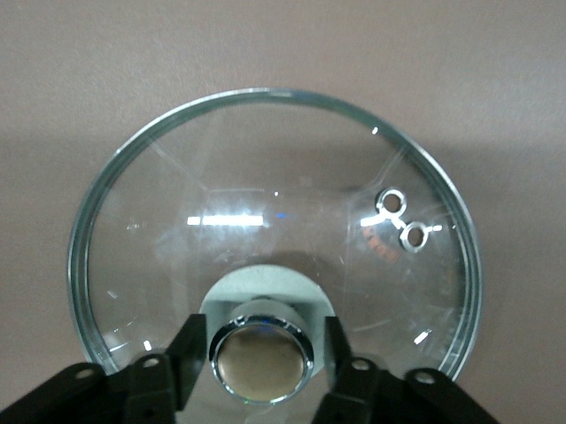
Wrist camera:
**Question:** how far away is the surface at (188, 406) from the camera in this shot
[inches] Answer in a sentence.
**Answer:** The camera sees the surface at (188, 406) at a depth of 8.9 inches.

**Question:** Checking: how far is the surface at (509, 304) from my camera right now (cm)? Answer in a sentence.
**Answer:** Looking through the camera, the surface at (509, 304) is about 20.2 centimeters away.

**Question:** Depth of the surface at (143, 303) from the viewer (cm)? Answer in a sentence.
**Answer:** Relative to the camera, the surface at (143, 303) sits at a depth of 20.2 centimeters.

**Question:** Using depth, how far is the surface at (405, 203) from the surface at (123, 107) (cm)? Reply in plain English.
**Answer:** Straight-line distance, the surface at (405, 203) to the surface at (123, 107): 16.3 centimeters.

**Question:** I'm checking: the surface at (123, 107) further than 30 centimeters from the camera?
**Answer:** Nope.

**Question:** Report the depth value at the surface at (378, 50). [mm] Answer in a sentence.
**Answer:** Seen from the camera, the surface at (378, 50) lies at a depth of 176 millimeters.

